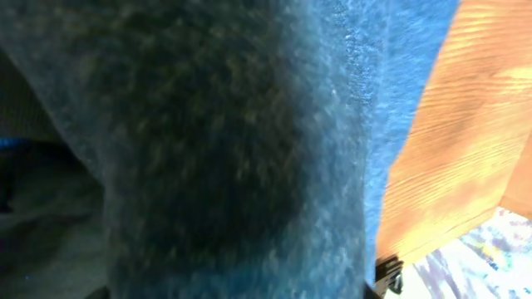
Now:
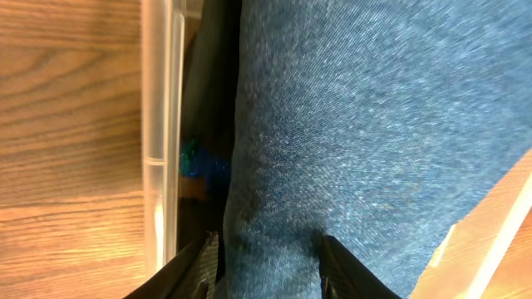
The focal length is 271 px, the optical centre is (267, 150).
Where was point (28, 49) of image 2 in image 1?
out of view
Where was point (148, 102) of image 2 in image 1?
out of view
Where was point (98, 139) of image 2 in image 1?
out of view
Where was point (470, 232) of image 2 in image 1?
[388, 177]
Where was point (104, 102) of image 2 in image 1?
out of view
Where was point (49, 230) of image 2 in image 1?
out of view
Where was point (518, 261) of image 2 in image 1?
[445, 197]
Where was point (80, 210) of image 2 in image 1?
out of view
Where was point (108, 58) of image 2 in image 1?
out of view
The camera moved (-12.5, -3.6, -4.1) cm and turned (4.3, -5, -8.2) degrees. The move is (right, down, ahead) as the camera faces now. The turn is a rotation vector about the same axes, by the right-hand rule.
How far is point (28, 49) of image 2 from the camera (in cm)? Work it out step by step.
Match in image 1: out of view, so can't triangulate
Estimated depth ≈ 18.4 cm
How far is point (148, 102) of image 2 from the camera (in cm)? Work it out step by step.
Match in image 1: out of view, so can't triangulate
Estimated depth ≈ 22.1 cm
